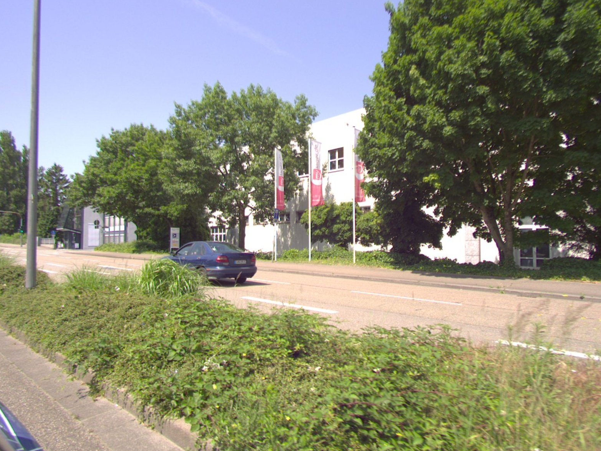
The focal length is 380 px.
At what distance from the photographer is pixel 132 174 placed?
36900 millimetres

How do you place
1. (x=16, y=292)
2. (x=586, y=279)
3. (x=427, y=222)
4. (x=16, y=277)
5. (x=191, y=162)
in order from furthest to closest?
(x=191, y=162) > (x=427, y=222) > (x=586, y=279) > (x=16, y=277) > (x=16, y=292)

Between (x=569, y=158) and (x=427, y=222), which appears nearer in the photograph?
(x=569, y=158)

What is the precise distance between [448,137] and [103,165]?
44993mm

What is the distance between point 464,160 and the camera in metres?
17.6

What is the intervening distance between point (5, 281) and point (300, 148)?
2763 centimetres

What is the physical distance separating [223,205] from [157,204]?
13598 millimetres

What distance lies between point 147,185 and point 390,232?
30.3 metres

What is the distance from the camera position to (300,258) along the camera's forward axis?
24198 mm

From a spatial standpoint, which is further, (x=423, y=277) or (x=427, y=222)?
(x=427, y=222)

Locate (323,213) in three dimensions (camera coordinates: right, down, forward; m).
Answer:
(1.51, -0.73, 24.77)

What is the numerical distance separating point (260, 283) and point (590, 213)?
13880 millimetres

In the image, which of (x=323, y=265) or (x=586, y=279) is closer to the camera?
(x=586, y=279)

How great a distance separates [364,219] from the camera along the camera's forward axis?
920 inches

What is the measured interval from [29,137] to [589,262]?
18.0 meters

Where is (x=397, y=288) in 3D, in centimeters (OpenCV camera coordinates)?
(307, 193, 1214)

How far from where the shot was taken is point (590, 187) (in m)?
14.0

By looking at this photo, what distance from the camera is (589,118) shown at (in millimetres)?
11787

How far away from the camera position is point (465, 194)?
697 inches

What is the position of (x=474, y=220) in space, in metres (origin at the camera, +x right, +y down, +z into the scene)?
(9.54, -0.28, 20.86)

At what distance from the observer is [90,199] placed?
1892 inches

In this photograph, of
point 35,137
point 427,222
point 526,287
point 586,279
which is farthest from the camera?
point 427,222

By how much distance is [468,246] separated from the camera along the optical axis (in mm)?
26195
